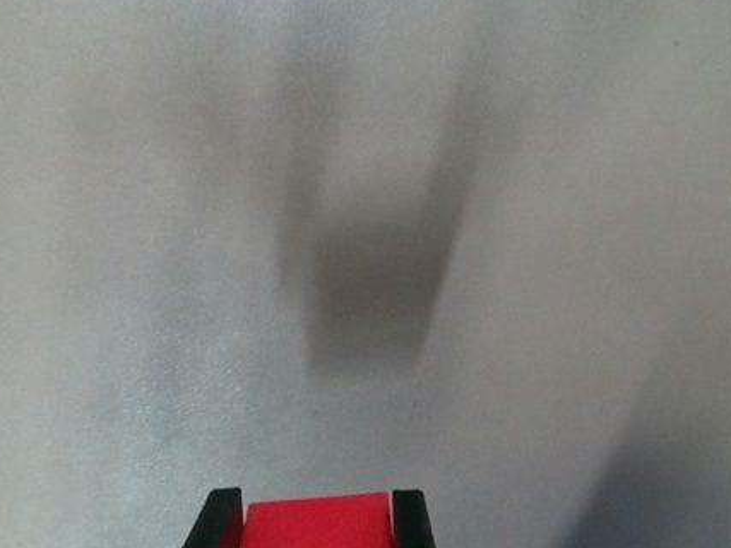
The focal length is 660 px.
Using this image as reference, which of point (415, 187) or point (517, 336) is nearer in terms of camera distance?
point (415, 187)

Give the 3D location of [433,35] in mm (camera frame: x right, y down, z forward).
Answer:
(19, -67, 186)

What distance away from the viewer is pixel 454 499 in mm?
242

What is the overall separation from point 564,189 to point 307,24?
91 mm

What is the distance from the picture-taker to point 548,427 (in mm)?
235

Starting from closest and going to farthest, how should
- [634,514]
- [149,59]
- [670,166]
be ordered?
[149,59], [670,166], [634,514]

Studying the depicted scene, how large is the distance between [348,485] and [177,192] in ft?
0.39

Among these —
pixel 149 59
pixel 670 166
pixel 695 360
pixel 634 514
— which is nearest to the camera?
pixel 149 59

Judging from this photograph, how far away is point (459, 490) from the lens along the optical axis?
24.1 cm

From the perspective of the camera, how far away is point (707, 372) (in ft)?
0.77

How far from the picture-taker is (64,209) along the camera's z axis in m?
0.19

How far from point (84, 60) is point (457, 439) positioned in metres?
0.17

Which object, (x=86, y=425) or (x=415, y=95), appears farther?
(x=86, y=425)

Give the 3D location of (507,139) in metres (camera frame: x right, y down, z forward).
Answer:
(0.042, -0.040, 0.198)

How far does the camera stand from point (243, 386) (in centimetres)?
21.8

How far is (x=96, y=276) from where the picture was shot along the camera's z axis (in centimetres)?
20.0

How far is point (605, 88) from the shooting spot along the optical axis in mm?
196

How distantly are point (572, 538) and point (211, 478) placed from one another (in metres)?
0.14

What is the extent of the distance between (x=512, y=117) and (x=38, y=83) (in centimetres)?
13.4

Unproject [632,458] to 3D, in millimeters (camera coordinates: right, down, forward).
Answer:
(98, 68, 243)

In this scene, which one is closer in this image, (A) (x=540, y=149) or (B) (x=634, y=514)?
(A) (x=540, y=149)

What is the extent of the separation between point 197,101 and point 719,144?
158 mm

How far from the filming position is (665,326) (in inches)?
8.88
